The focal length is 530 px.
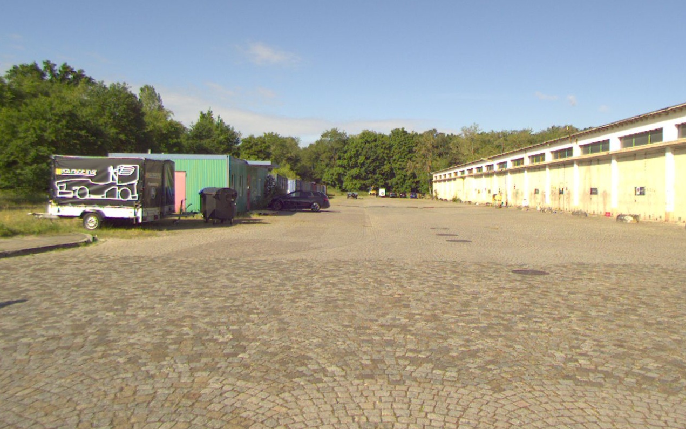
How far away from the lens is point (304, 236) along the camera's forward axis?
15.2m

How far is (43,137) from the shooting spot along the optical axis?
4699 cm

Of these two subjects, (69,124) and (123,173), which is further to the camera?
(69,124)

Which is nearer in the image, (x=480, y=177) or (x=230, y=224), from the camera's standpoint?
(x=230, y=224)

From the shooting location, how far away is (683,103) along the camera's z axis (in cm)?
2563

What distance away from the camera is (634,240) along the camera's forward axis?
15518 mm

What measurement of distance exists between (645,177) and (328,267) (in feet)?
87.7

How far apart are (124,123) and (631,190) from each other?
54.4 metres

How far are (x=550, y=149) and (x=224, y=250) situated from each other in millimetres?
39199

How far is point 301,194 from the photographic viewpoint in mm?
37113

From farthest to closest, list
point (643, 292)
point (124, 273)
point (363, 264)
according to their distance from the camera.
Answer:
1. point (363, 264)
2. point (124, 273)
3. point (643, 292)

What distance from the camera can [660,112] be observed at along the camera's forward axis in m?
27.6

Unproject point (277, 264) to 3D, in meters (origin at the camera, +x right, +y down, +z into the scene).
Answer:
(-1.19, 0.85, 9.68)

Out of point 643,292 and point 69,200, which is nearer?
point 643,292

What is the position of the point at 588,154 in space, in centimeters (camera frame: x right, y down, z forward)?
(1712, -405, 3686)

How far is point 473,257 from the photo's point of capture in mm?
11214

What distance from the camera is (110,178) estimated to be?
17302 mm

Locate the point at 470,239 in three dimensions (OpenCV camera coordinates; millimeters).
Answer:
(3639, 682, 15153)

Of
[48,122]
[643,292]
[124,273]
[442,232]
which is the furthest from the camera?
[48,122]

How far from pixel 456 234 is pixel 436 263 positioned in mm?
6585

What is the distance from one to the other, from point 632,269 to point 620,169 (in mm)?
25583

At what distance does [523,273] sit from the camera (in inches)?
361

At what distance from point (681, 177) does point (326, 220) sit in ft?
59.1
